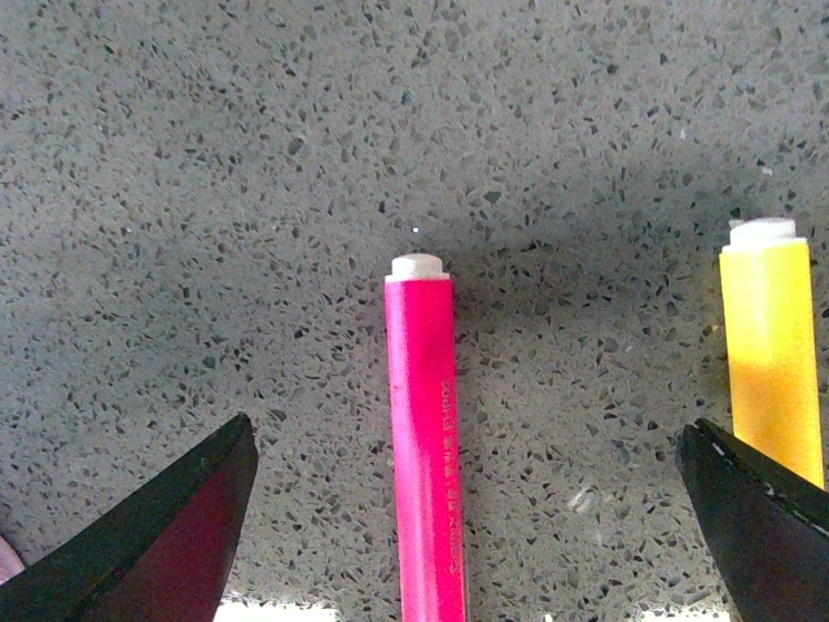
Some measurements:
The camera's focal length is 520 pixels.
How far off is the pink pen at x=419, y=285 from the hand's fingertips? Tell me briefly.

My estimate: 3.3 cm.

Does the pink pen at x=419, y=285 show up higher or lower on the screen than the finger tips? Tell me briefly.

In the picture, the pink pen at x=419, y=285 appears higher than the finger tips.

